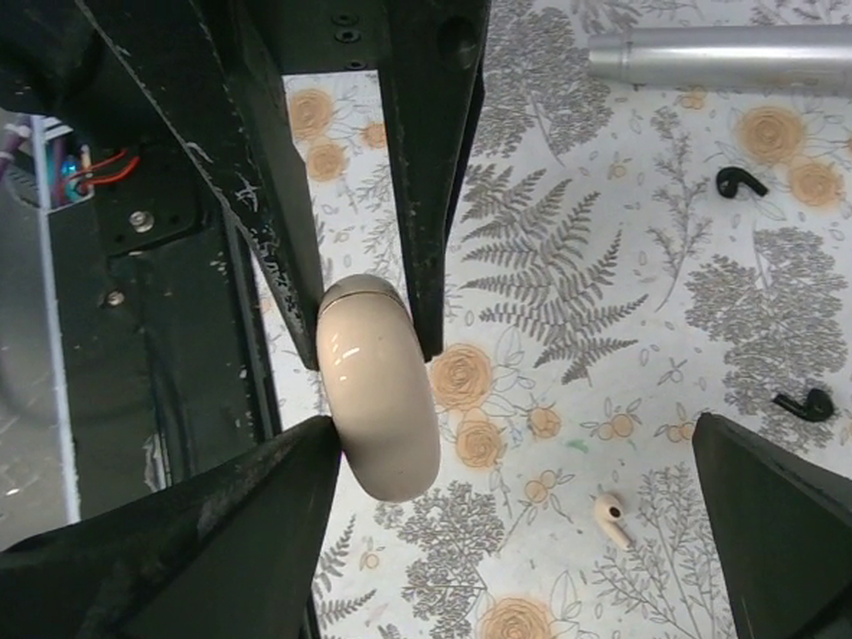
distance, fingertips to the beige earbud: 8.1 inches
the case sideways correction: Left: 1.2 inches
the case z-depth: 5.2 inches
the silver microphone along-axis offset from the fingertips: 10.9 inches
